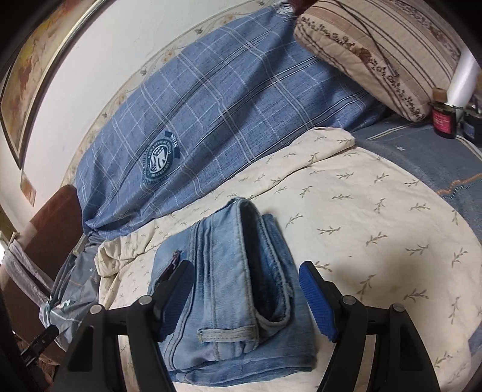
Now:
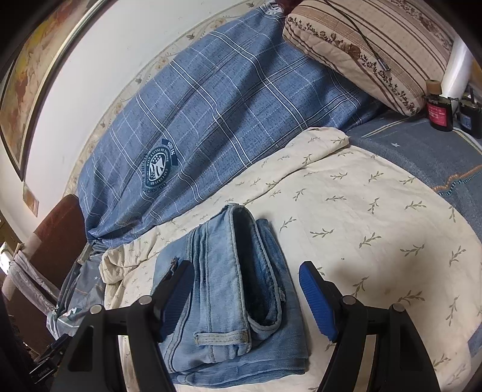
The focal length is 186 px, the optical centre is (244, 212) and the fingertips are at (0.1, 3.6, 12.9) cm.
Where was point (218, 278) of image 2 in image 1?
[223, 273]
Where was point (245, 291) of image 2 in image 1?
[252, 286]
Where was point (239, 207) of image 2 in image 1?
[245, 201]
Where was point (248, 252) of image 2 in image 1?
[254, 246]
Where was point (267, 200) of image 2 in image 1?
[272, 196]
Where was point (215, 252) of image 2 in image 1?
[221, 245]
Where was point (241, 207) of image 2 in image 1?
[247, 201]
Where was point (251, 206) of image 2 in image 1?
[256, 201]
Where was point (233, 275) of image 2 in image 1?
[240, 270]
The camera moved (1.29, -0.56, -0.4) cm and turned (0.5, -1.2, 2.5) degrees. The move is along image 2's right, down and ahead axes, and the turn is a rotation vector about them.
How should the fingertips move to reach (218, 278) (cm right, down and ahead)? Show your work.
Same point in image 1: (223, 273)
Lens distortion: too large to triangulate
Estimated depth ≈ 17.9 cm
Right of the camera ≈ -2.7 cm
Down from the camera ≈ 6.7 cm
Offset = (right, down, depth) - fingertips = (-2.7, 6.7, 17.9) - (0.1, 3.6, 12.9) = (-2.8, 3.1, 5.0) cm
Between the fingers? no
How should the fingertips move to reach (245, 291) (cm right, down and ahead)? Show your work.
Same point in image 1: (252, 286)
Lens distortion: too large to triangulate
Estimated depth ≈ 16.7 cm
Right of the camera ≈ 0.1 cm
Down from the camera ≈ 7.6 cm
Offset = (right, down, depth) - fingertips = (0.1, 7.6, 16.7) - (0.1, 3.6, 12.9) = (0.0, 4.0, 3.8) cm
Between the fingers? no
